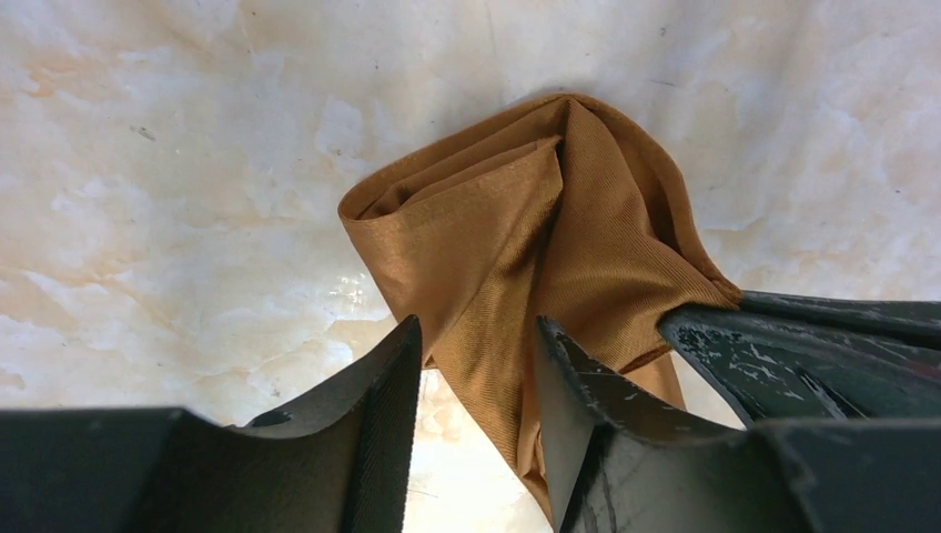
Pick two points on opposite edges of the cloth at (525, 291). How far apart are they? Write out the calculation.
Physical span ~ 10.8 cm
Edge pixels: (432, 367), (676, 168)
Span in the image = sqrt((676 - 432)**2 + (367 - 168)**2) = 315 px
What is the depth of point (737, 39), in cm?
16.1
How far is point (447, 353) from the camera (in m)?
0.176
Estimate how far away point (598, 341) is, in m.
0.148
